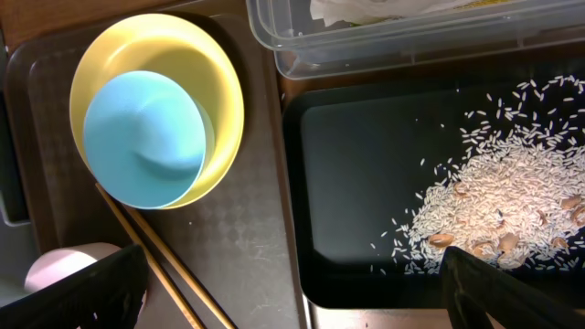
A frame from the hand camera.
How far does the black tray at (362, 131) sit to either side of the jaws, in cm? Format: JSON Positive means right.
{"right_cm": 6.5}
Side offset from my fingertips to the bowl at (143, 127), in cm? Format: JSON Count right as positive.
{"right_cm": -15.3}
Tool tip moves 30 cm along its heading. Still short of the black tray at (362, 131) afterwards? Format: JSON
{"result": false}
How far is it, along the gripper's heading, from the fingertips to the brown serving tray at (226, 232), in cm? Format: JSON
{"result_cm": 17.6}
